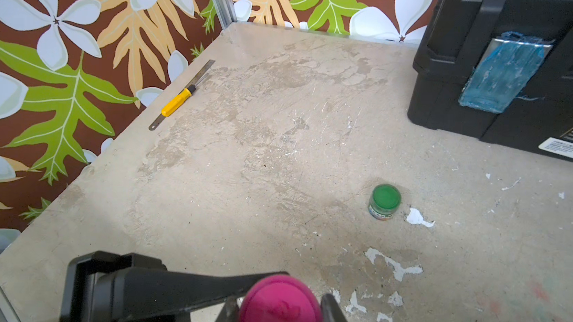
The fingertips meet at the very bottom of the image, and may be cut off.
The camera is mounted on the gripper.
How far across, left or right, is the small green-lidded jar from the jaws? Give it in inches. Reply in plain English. About 5.0 inches right.
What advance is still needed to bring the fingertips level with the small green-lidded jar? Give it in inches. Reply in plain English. Roughly 7.0 inches.
